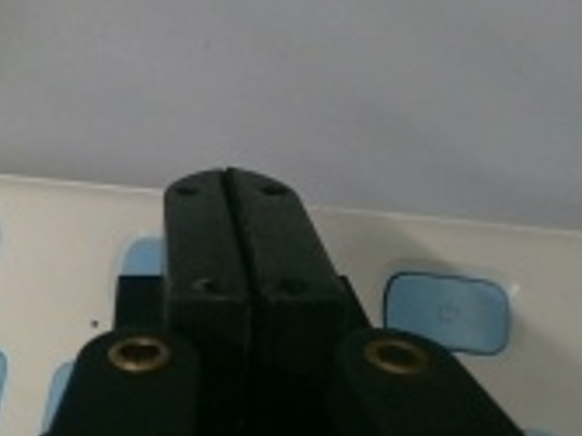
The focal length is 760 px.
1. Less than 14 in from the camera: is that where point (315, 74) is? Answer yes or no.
Yes
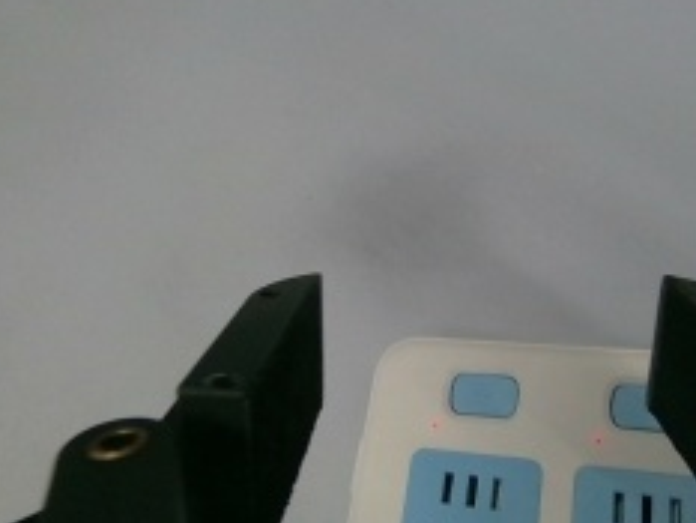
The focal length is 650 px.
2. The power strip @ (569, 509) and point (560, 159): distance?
4.9 in
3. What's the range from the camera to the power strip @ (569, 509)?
5.9 in
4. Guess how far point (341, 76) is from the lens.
11.0 in
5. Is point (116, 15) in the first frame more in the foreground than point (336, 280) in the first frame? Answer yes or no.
No
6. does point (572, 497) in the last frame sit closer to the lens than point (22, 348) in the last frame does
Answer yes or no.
Yes
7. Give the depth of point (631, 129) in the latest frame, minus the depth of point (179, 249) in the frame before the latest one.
5.4 in
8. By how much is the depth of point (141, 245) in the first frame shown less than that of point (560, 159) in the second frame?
3.9 in
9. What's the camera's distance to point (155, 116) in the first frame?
6.5 in
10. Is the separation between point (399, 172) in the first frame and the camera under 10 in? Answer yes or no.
Yes
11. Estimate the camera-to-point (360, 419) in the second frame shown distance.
8.2 in
